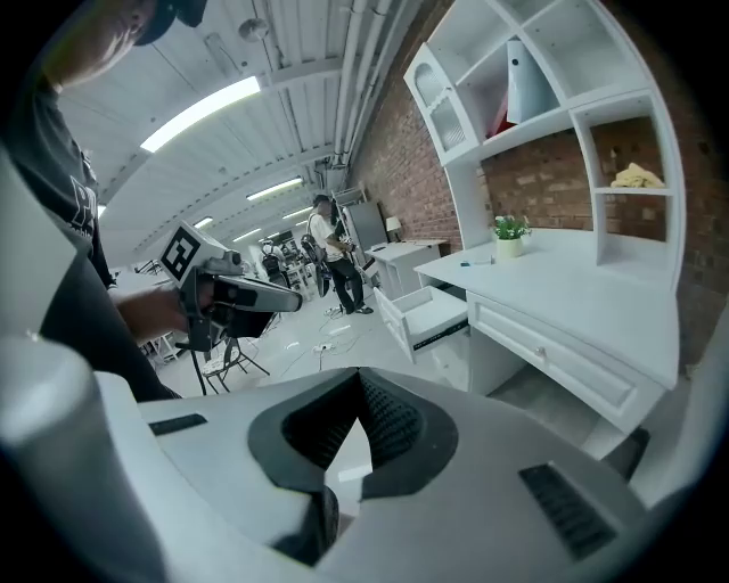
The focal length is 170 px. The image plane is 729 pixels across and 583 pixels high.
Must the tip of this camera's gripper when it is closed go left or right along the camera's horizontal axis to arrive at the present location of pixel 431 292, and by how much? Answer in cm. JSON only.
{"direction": "right", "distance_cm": 40.8}

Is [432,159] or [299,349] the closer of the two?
[432,159]

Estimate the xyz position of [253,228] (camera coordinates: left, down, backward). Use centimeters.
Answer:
(277.7, -150.7, -393.9)

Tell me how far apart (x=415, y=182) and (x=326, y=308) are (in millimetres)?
2340

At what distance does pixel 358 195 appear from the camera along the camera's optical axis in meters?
3.305

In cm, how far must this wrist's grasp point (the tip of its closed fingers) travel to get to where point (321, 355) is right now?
178.8

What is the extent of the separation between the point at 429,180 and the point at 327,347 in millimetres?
1982

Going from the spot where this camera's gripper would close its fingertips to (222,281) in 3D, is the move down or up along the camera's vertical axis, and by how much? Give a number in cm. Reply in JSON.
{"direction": "up", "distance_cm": 5.8}

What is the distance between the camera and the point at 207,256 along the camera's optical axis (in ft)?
0.588

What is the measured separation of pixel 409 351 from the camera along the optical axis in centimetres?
58.7

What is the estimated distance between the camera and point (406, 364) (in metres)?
1.261

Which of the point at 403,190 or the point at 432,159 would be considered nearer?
the point at 432,159

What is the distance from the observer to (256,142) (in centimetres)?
193.7

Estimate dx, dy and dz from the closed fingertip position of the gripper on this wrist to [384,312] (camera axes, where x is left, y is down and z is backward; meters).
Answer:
(-0.125, 0.076, -0.721)

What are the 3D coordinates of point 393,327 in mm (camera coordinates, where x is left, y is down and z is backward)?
(-148, 183, -745)

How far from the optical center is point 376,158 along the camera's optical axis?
2.210 m

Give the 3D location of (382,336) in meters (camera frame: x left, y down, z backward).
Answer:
(-0.225, 0.520, -1.726)

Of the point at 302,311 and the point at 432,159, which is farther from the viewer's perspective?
the point at 302,311

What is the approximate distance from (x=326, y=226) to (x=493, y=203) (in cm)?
176.4

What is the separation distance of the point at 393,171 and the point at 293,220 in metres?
3.055

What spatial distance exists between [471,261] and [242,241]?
4988 millimetres

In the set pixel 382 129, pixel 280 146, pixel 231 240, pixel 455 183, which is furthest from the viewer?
pixel 231 240

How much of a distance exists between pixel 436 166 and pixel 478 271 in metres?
1.152

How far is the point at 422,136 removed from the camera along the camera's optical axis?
3.879 ft

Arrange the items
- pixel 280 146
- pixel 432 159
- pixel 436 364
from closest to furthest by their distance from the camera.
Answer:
pixel 436 364 → pixel 432 159 → pixel 280 146

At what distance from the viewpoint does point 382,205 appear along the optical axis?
2756mm

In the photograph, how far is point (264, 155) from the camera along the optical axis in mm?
2355
